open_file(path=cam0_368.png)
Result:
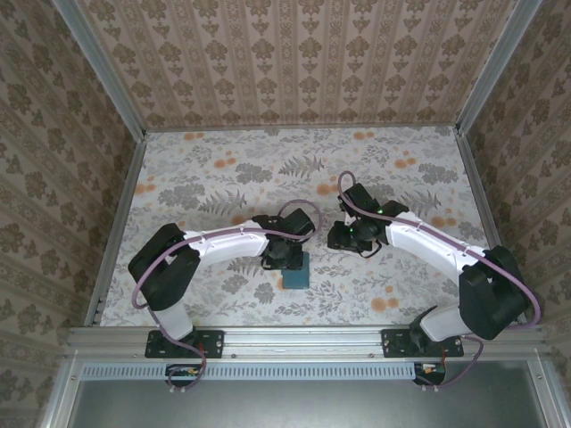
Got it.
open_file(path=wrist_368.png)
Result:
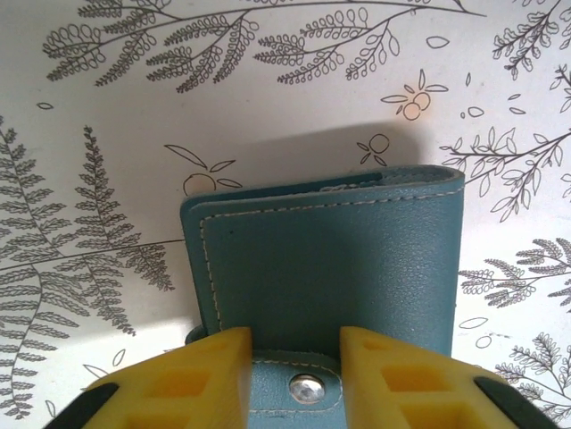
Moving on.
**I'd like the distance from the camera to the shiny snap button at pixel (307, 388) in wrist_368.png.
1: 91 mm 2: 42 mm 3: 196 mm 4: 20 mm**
1

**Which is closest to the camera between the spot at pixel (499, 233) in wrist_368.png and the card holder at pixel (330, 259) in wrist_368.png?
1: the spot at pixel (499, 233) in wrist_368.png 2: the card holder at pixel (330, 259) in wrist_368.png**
2

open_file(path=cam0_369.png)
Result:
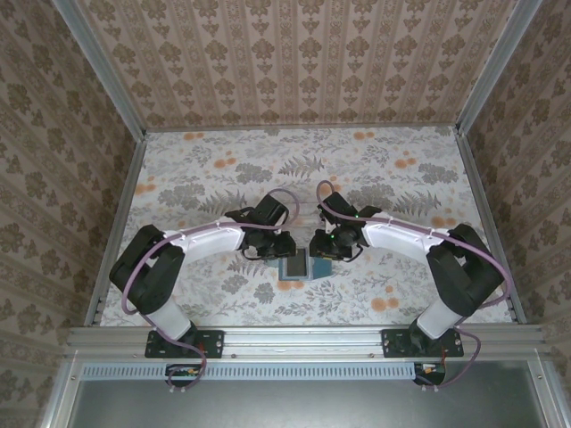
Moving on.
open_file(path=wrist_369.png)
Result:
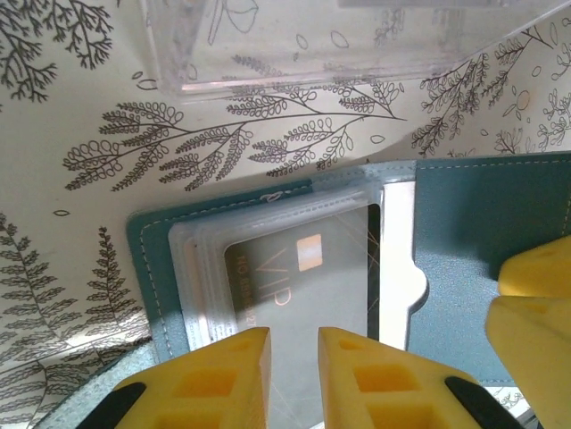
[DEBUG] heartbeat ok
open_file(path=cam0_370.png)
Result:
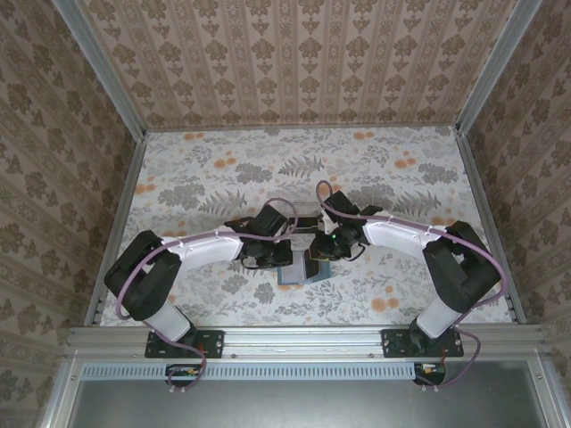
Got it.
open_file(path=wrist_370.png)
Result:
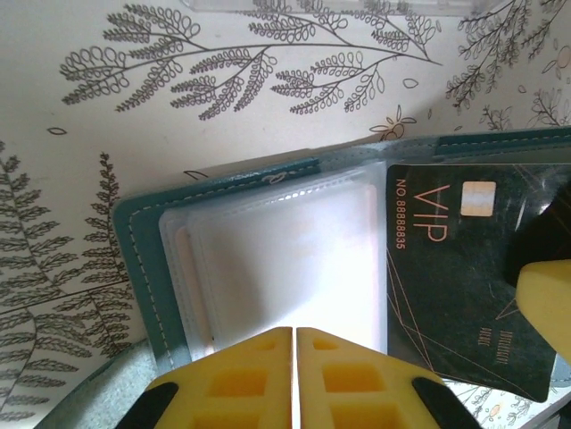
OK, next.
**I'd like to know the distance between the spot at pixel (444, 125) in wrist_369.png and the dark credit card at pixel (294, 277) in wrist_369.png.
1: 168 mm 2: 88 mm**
2

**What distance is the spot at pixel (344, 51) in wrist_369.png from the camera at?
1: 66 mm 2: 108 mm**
2

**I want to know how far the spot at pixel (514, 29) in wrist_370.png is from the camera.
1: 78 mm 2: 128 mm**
2

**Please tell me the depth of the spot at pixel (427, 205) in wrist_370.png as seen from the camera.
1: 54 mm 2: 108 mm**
2

